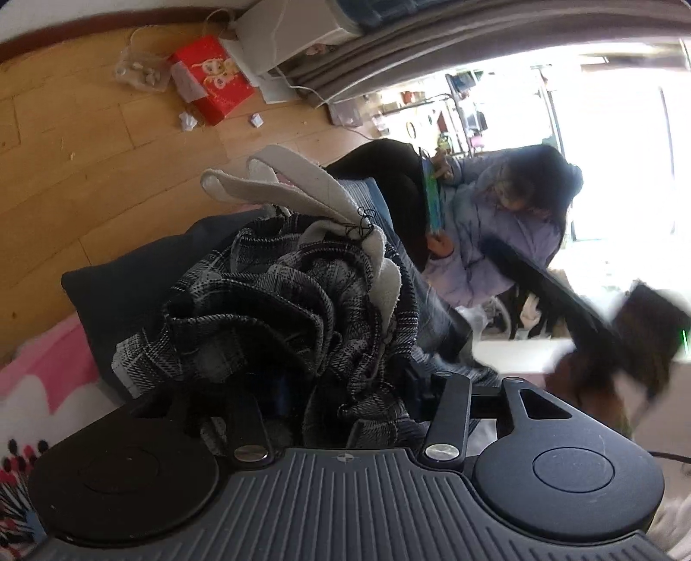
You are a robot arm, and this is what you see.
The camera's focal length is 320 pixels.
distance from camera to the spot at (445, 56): 738 millimetres.
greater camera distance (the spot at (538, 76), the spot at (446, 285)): The spot at (538, 76).
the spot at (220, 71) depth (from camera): 664 millimetres.
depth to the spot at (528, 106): 1889 millimetres.
